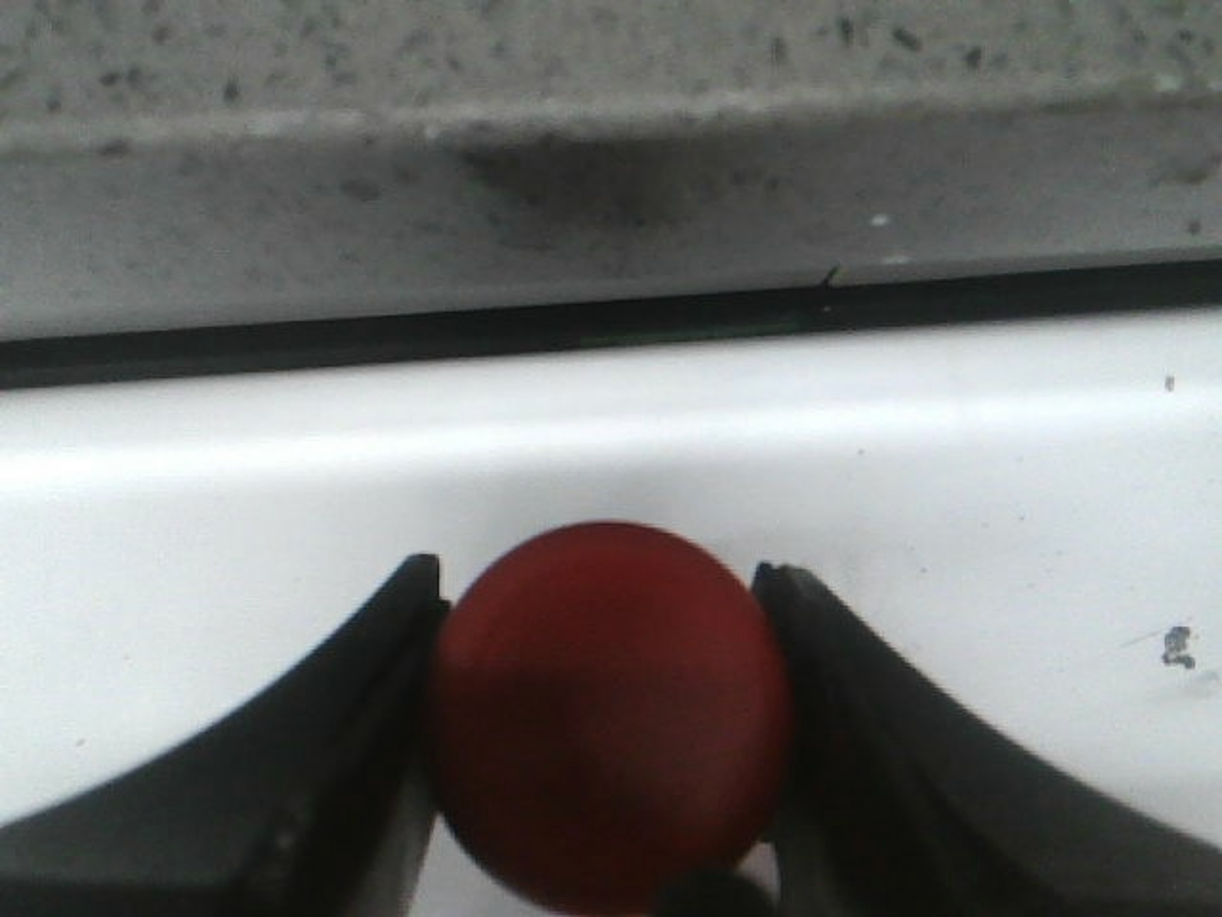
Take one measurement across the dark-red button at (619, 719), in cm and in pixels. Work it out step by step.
Physical span ≈ 3.7 cm
Edges: (430, 719), (789, 719)
Span in pixels = 789 - 430 = 359 px
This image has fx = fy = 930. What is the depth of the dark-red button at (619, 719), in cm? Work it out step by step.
Depth = focal length * physical span / span in pixels = 930 * 3.7 / 359 = 9.6 cm
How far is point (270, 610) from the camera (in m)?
0.169
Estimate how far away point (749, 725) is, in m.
0.096
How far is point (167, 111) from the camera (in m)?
0.086
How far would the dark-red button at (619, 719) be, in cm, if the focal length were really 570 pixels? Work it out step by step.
Depth = focal length * physical span / span in pixels = 570 * 3.7 / 359 = 5.9 cm
